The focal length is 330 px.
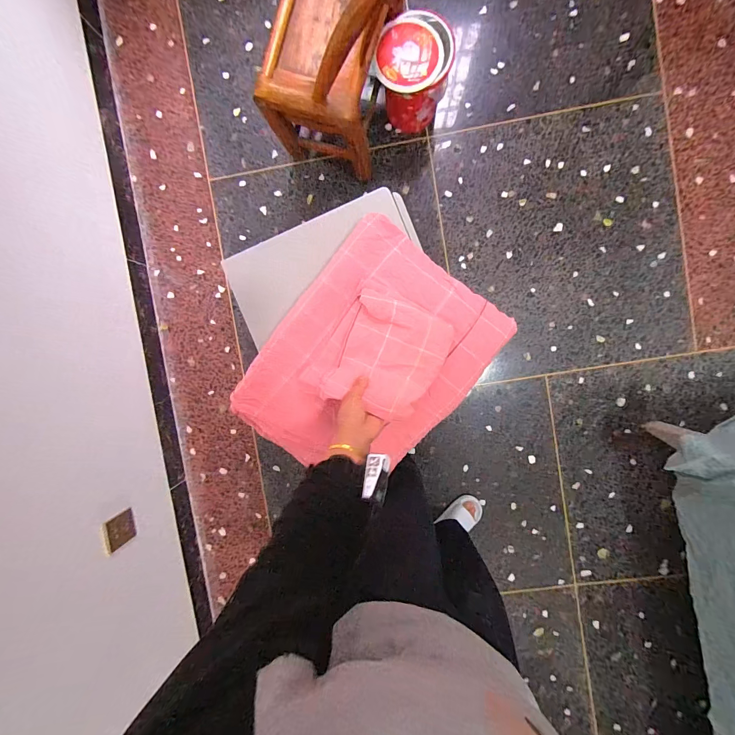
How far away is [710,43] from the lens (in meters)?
0.973

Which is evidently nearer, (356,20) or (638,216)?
(356,20)

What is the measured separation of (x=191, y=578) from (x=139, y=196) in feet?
4.216

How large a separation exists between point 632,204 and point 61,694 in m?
2.009

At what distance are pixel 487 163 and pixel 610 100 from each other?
1.294ft

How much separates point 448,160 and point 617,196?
540 mm

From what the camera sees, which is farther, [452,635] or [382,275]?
[382,275]

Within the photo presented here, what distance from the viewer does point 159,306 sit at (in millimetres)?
1145

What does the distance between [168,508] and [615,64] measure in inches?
77.12

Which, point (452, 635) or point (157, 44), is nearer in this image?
point (452, 635)

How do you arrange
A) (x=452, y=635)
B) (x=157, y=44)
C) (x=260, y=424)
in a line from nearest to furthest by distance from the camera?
(x=452, y=635) → (x=260, y=424) → (x=157, y=44)

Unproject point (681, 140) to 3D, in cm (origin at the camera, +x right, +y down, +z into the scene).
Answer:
(95.6, -69.2, 100.0)

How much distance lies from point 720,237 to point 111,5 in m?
2.069

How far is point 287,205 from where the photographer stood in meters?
1.124

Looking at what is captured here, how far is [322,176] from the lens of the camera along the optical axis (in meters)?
1.103

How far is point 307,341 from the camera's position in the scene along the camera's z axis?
2.125ft

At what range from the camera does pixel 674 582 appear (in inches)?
43.65

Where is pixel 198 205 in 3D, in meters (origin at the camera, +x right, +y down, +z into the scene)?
(-0.574, -0.549, 1.128)

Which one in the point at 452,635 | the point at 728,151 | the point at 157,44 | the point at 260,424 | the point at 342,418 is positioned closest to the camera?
the point at 452,635

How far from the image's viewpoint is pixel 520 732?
194 millimetres

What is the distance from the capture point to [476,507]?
112.1 cm

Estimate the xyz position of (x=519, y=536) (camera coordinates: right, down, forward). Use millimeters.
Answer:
(518, 574, 1141)

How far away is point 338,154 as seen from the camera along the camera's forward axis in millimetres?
1075
